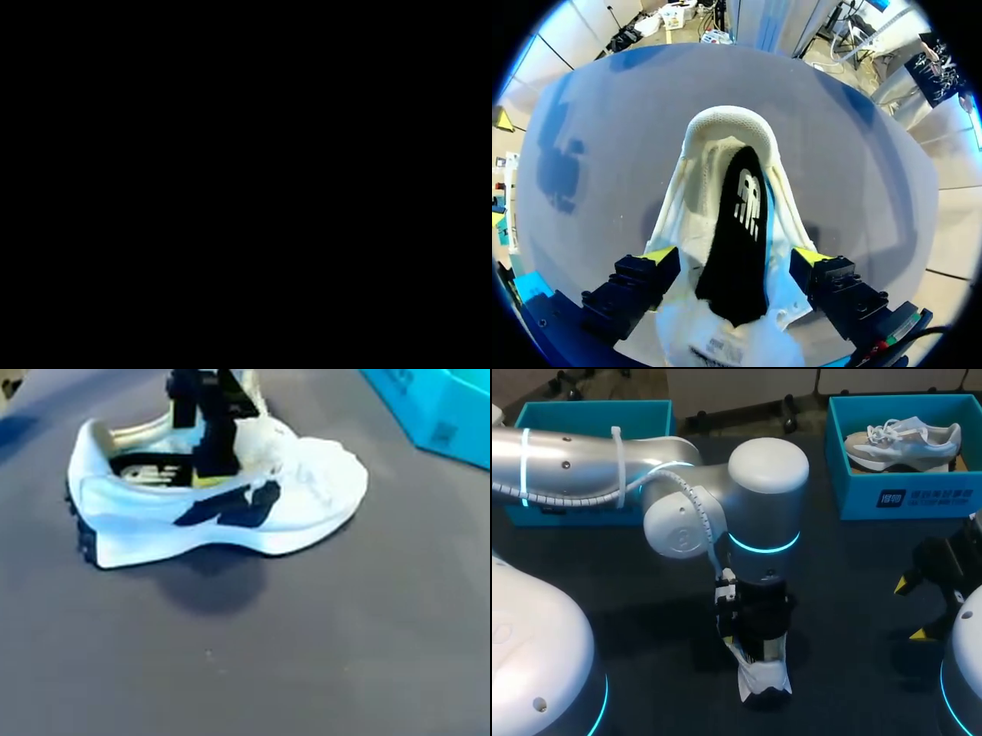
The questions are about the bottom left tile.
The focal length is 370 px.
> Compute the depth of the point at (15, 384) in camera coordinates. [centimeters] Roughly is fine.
Approximately 180cm.
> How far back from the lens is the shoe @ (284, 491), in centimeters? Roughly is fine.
About 31cm.
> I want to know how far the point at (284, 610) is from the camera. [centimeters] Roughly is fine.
The depth is 31cm.
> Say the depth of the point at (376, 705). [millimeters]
It's 274mm away.
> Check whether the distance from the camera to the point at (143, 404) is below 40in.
Yes
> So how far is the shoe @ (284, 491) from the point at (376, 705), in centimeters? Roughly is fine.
~19cm
